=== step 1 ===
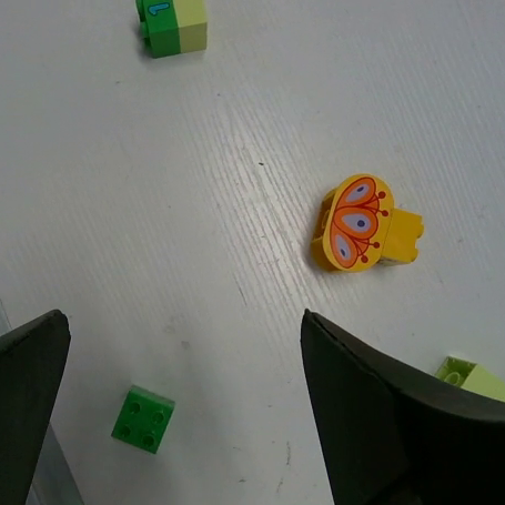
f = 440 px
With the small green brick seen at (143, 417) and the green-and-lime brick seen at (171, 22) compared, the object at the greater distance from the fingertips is the green-and-lime brick.
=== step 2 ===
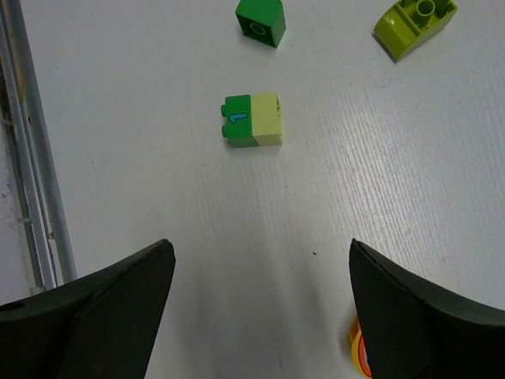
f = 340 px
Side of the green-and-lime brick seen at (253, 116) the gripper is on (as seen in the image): right
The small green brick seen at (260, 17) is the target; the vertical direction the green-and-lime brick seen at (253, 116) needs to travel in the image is up.
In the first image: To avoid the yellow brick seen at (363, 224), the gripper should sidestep left.
